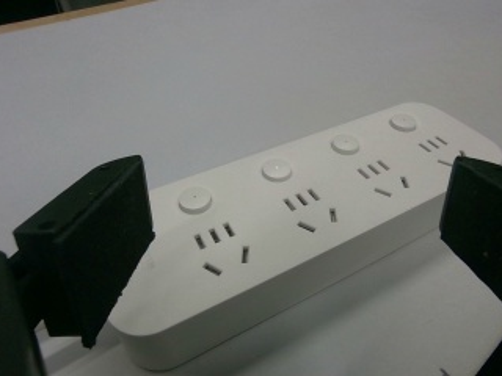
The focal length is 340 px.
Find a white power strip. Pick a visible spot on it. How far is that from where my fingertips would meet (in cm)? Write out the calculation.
Where the fingertips would meet: at (301, 194), depth ~ 11.2 cm
White power strip: at (280, 221), depth ~ 14.5 cm
Ahead = object depth - fingertip depth = 14.5 - 11.2 = 3.3 cm
Right of the fingertips ~ -0.6 cm
Down from the fingertips ~ 1.2 cm
Total distance = sqrt(ahead**2 + right**2 + down**2) = sqrt(3.3**2 + (-0.6)**2 + 1.2**2) = 3.6 cm
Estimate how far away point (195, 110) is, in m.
0.267
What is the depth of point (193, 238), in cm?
13.8
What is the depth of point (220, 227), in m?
0.142
